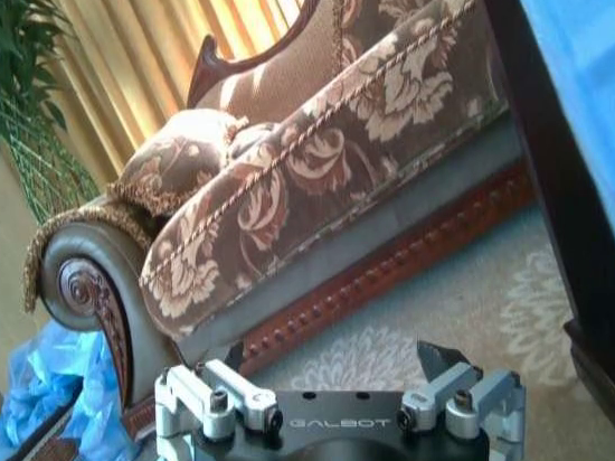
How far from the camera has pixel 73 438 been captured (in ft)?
4.340

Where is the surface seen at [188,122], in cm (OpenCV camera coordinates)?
(-42.4, -28.9, 129.4)

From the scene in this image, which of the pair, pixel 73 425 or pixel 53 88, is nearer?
pixel 73 425

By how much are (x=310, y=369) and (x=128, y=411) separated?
571mm

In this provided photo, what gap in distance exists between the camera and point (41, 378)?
1.409 metres

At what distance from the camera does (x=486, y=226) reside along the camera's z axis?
85.5 centimetres

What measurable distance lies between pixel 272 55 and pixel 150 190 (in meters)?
0.899

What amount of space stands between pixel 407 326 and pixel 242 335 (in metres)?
0.443

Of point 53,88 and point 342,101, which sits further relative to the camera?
point 53,88

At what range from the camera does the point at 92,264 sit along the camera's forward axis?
99.4cm

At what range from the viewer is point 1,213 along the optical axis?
225.4 cm

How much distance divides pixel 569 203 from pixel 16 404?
185.3 cm

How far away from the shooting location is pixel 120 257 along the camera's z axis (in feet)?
3.250

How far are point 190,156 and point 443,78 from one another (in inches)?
28.13

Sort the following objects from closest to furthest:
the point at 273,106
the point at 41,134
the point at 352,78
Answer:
the point at 352,78
the point at 273,106
the point at 41,134

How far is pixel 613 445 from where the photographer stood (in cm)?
47.4

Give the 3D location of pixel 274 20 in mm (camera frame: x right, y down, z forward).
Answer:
(-206, -981, 2264)

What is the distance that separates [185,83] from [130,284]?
1727 millimetres

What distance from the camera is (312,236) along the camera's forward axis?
82.7 cm

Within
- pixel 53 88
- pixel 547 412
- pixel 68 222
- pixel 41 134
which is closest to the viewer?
pixel 547 412

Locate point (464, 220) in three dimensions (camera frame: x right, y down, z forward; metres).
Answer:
(0.371, -0.017, 0.856)

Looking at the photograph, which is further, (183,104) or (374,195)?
(183,104)

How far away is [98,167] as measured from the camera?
2636 millimetres
